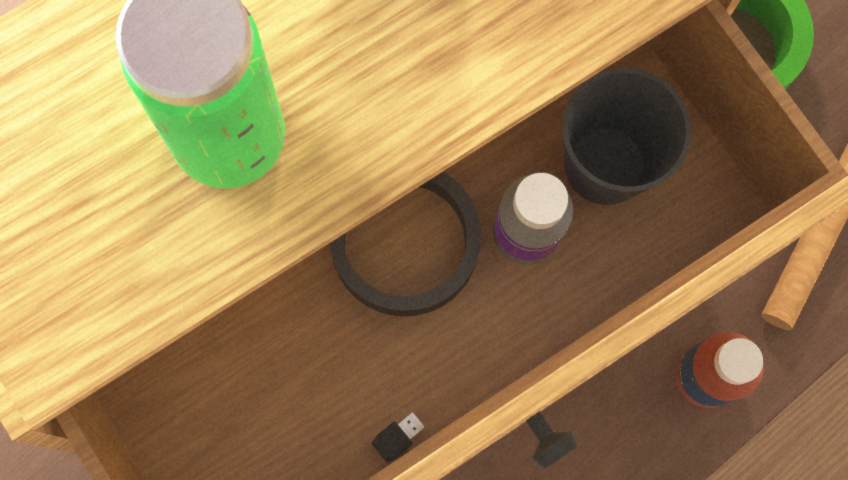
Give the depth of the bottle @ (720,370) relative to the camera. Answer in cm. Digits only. 88.0
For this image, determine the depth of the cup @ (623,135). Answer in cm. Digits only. 83.9
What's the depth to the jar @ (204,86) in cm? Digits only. 53.5
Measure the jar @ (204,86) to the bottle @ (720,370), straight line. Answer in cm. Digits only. 47.6
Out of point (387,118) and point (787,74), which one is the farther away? point (787,74)
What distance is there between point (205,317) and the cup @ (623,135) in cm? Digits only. 31.5
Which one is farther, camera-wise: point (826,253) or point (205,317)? point (826,253)
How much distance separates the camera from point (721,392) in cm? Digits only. 89.9
